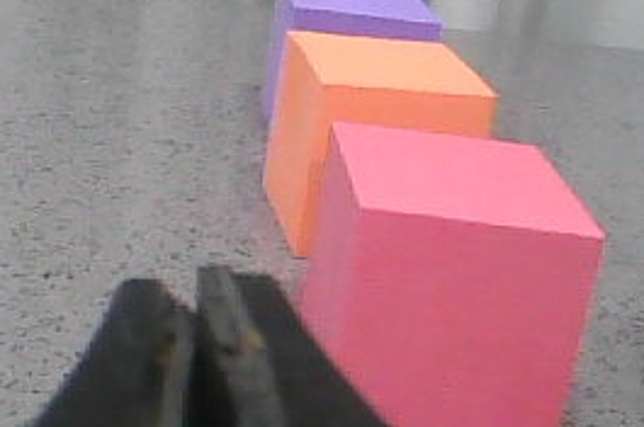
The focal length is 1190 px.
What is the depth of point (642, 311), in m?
0.385
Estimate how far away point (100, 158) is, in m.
0.450
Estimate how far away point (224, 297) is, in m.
0.114
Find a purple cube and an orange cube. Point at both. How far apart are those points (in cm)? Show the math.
Purple cube: at (312, 3), depth ~ 48.3 cm
Orange cube: at (339, 78), depth ~ 37.6 cm
Gap in the image plane ~ 3.1 cm
Depth gap = 48.3 - 37.6 = 10.7 cm
Straight-line distance = sqrt(gap in the image plane**2 + depth gap**2) = sqrt(3.1**2 + 10.7**2) = 11.1 cm
